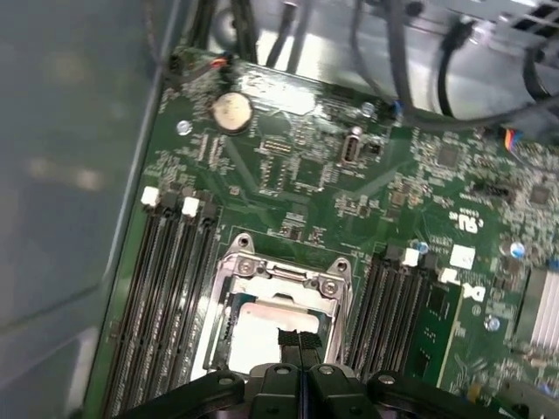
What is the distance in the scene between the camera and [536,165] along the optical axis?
0.655ft

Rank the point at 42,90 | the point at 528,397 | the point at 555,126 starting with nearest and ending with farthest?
the point at 42,90, the point at 528,397, the point at 555,126

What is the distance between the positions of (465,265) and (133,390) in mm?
200

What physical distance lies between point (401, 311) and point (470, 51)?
0.16m

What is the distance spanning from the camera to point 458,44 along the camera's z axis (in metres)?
0.20

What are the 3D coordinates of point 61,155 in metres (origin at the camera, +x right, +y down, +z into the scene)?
(-0.076, -0.021, 0.121)

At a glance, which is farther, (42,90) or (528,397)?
(528,397)

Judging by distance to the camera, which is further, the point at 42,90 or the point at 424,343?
the point at 424,343

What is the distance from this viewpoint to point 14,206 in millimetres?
103

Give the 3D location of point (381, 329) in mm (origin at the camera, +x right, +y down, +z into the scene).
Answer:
(58, 65, 194)

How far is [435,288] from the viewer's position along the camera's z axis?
0.604ft

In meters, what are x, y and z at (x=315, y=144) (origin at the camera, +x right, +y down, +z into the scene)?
(0.021, -0.039, 0.194)

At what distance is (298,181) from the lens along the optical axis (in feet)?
0.64

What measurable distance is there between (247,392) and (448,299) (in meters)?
0.11

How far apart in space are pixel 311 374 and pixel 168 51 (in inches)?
6.78

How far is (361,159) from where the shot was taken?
0.640ft

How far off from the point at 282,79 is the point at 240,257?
3.99 inches

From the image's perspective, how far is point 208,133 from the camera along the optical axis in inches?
7.53

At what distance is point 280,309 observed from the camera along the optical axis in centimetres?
18.6

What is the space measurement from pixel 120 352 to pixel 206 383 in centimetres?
11.0

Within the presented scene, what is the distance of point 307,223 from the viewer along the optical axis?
19.4 centimetres

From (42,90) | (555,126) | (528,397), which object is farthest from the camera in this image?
(555,126)

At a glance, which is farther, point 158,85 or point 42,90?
point 158,85
